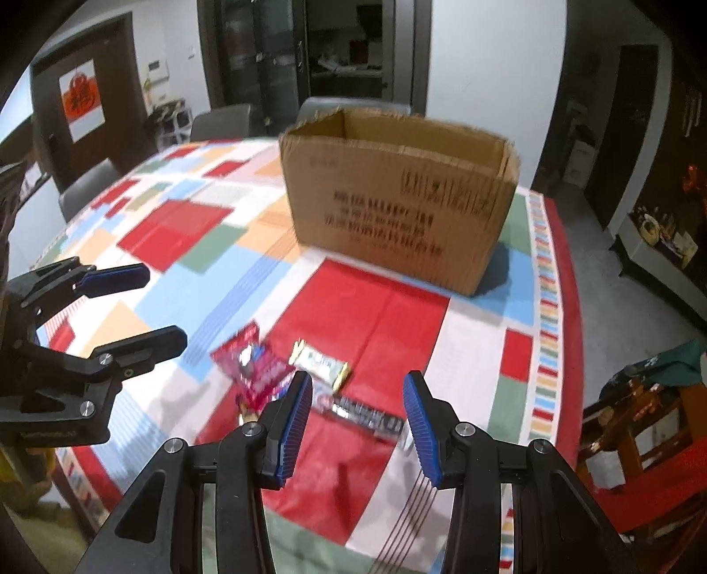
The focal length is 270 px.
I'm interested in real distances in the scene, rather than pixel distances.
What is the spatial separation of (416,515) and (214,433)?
7.36 inches

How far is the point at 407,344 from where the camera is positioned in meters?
0.262

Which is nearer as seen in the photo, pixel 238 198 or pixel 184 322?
pixel 184 322

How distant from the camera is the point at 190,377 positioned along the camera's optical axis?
0.237 metres

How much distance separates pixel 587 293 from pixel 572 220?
3.200ft

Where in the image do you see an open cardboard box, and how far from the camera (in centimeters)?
(397, 212), 24.8 centimeters

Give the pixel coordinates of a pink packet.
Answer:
(254,364)

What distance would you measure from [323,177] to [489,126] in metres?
1.207

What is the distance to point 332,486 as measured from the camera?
0.594 ft

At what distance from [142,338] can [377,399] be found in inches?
7.40

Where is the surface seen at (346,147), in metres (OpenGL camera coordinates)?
(-0.010, 0.140, -0.215)

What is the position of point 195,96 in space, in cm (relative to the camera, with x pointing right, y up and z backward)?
(-127.1, 162.8, -137.1)

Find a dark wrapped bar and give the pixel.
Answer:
(366, 415)

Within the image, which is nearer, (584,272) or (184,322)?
(184,322)

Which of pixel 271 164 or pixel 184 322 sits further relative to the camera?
pixel 271 164

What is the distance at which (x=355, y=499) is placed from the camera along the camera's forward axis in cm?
17.4

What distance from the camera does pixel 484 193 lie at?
0.192m

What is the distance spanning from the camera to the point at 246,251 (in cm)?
35.4

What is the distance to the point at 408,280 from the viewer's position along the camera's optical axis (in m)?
0.315

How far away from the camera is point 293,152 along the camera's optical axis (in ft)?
0.792
